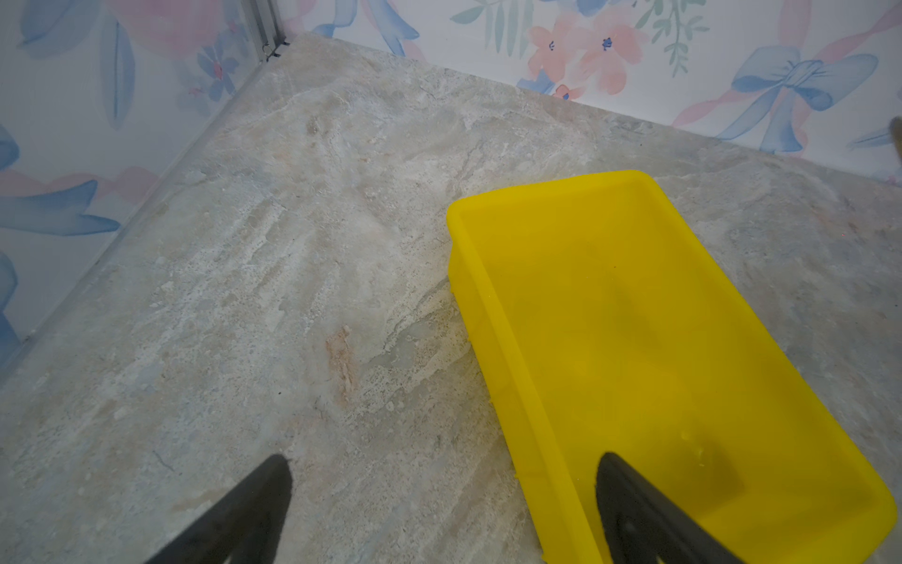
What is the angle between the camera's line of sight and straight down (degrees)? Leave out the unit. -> 31
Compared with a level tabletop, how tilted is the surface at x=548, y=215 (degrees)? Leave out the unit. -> 84
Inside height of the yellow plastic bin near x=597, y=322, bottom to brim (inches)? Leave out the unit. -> 2.8
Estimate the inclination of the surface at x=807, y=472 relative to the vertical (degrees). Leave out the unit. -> 1
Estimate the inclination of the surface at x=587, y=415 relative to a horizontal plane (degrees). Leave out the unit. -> 1
